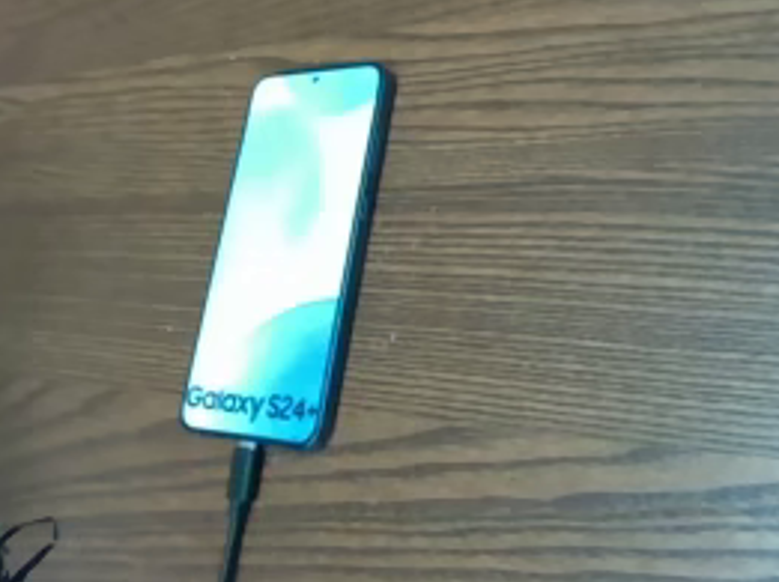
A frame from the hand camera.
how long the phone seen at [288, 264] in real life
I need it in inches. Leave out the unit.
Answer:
6.2
